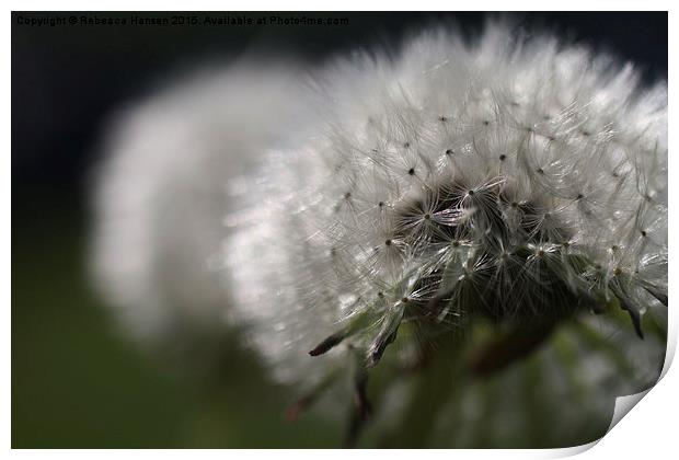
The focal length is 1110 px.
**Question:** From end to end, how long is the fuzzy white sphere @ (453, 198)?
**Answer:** 42 millimeters

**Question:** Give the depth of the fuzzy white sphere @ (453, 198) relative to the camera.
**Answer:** 100 millimeters

